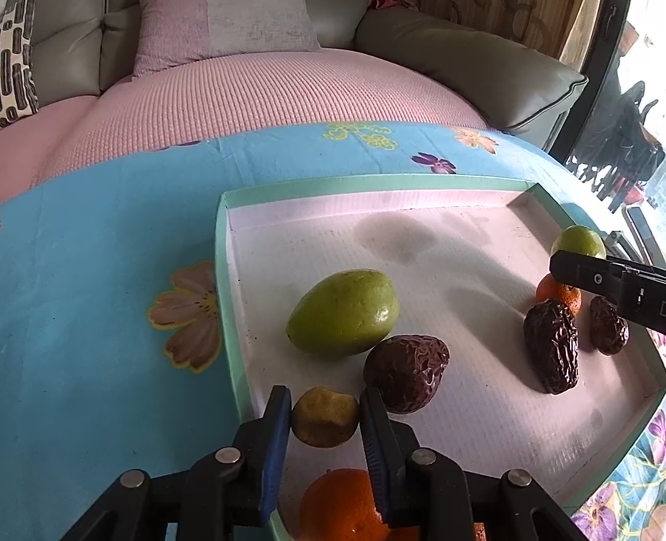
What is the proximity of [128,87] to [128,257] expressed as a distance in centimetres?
49.7

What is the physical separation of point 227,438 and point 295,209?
147mm

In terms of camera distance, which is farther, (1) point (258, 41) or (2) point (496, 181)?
(1) point (258, 41)

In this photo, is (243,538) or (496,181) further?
(496,181)

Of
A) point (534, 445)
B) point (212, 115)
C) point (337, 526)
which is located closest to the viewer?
point (337, 526)

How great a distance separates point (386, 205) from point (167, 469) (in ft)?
0.72

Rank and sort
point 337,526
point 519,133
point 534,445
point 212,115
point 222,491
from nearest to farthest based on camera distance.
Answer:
point 222,491, point 337,526, point 534,445, point 212,115, point 519,133

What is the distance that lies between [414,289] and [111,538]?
0.19 metres

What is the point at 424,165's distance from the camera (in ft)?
0.99

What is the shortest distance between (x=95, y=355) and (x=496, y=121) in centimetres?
65.7

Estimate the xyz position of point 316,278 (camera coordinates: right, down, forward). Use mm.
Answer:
(-10, 4, 187)

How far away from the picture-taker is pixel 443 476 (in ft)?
0.21

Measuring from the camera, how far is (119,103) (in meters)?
0.39

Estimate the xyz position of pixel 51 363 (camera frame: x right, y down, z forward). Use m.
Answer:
(-0.165, 0.048, 0.127)

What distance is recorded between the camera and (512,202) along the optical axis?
279 millimetres

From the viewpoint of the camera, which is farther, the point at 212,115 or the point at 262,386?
the point at 212,115

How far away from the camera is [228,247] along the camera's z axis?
0.17 metres

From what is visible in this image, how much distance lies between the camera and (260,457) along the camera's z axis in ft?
0.24

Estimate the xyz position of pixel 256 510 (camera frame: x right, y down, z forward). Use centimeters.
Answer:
(-1.7, 5.5, 5.7)

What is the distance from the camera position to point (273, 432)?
84mm

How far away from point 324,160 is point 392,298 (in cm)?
17.8

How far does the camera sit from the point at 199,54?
1.683 feet

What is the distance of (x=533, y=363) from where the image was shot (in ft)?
0.54
